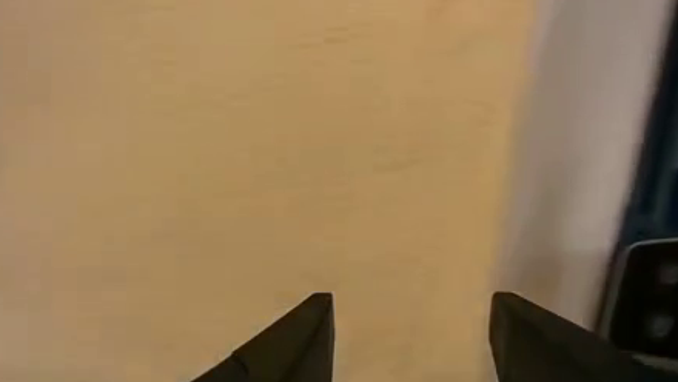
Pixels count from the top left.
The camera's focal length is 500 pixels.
Q: How far is the yellow towel at (181, 160) from me, looking through this camera?
A: It's about 17.3 centimeters away.
Q: which one closer to camera, pixel (11, 242) or pixel (459, 193)?
A: The closer one is pixel (11, 242).
Q: Estimate the camera's range to pixel (500, 339).
A: Pixel (500, 339) sits about 9.5 centimeters away.
Q: Less than 50 centimeters from the camera: is that where pixel (646, 82) is? Answer yes or no.
A: Yes.
Q: At what distance from the camera does pixel (265, 208) appear?
A: That's 17.5 centimeters.
Q: From where this photo was taken, how far away is pixel (96, 211)?
A: Close to 16.3 centimeters.
